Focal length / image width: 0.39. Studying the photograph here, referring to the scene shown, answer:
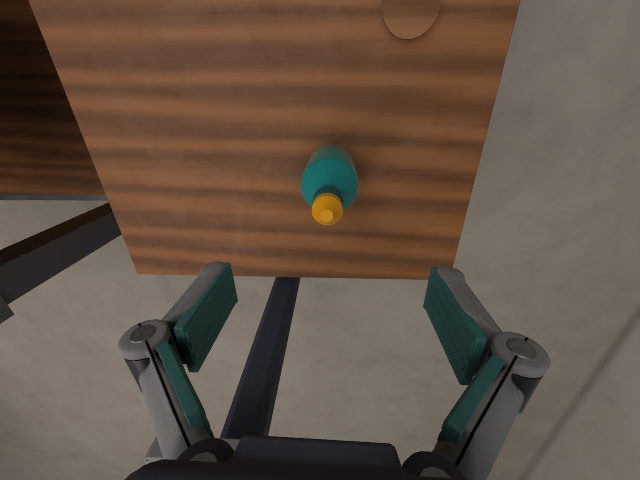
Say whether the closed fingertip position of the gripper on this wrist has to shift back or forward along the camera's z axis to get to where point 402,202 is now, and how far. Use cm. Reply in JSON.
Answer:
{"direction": "forward", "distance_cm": 30.6}

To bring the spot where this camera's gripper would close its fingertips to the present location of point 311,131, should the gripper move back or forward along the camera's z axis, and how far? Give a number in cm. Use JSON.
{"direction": "forward", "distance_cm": 26.3}

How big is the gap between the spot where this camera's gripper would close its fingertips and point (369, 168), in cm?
32.2

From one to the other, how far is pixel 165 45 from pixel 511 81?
114.1 cm

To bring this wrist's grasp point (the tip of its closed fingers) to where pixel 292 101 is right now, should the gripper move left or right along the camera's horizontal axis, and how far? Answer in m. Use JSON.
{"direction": "left", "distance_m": 0.044}

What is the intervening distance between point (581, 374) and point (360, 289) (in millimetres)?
1525

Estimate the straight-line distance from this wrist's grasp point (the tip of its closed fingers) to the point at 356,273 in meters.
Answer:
0.384

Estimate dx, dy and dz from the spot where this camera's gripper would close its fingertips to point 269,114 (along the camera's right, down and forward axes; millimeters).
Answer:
(-79, -206, 256)

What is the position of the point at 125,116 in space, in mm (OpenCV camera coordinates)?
(-295, -187, 403)

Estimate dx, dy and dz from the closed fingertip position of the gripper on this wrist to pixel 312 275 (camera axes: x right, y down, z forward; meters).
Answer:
(-0.019, 0.047, 0.384)

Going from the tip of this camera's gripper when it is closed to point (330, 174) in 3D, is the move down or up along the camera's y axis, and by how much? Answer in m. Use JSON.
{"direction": "up", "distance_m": 0.095}

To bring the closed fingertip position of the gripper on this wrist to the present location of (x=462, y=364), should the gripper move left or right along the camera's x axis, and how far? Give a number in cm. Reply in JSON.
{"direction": "right", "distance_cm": 4.6}

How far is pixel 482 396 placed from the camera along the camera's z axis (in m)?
0.070

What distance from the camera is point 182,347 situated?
0.097 m

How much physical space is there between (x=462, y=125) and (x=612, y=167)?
1.223 m

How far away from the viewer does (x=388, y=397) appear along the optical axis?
73.10 inches

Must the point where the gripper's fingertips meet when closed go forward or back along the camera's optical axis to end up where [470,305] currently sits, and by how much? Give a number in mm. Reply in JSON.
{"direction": "back", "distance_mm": 35}

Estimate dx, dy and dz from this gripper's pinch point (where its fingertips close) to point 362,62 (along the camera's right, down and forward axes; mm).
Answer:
(52, -259, 220)

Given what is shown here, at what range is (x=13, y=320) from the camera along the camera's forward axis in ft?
5.604

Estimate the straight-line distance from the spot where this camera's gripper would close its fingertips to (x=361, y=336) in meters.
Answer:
1.590
